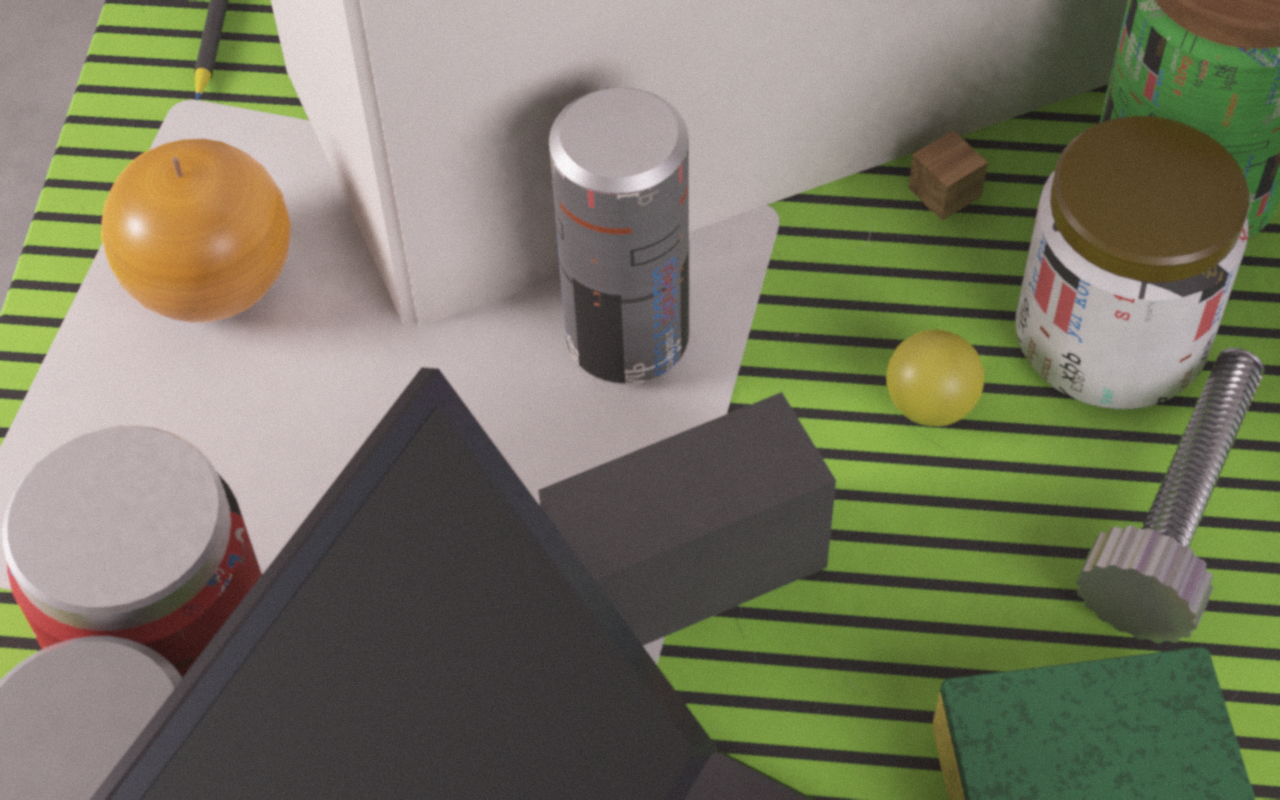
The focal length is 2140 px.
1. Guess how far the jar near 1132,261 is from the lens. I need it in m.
Around 0.816 meters
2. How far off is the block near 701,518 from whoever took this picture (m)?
Around 0.793 meters
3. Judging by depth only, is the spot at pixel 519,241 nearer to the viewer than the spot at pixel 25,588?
No
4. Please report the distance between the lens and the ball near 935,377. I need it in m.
Around 0.863 meters
